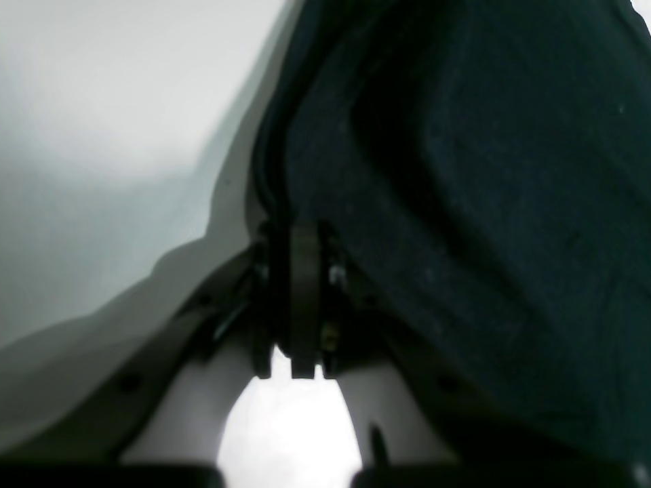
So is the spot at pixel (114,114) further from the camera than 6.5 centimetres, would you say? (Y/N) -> Y
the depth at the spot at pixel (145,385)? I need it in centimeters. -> 5.8 centimetres
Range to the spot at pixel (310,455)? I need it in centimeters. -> 13.2 centimetres
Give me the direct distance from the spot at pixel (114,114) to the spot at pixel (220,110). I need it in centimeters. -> 3.3 centimetres
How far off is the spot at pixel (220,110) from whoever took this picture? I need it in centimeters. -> 12.3 centimetres
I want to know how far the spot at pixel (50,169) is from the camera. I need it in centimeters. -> 9.8 centimetres
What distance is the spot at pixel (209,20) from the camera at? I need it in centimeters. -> 12.4 centimetres
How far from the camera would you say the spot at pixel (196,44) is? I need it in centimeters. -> 12.1 centimetres
